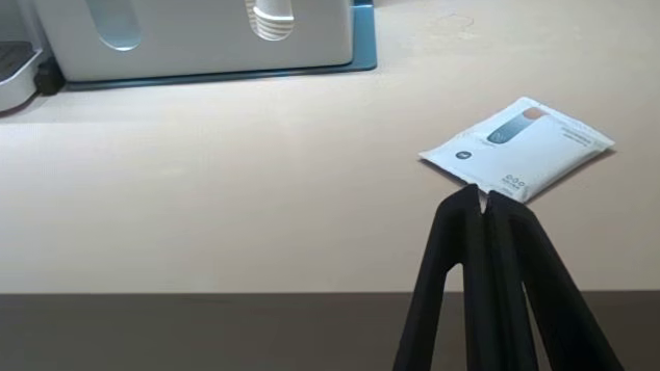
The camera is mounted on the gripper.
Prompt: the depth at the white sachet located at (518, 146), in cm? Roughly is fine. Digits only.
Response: 54

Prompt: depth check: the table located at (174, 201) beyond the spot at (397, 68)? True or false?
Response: False.

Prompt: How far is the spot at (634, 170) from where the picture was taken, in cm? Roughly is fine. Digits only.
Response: 51

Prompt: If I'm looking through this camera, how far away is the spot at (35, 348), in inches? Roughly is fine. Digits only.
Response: 20

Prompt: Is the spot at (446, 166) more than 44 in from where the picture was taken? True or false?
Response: False.

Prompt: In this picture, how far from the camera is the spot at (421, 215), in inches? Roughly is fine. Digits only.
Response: 19

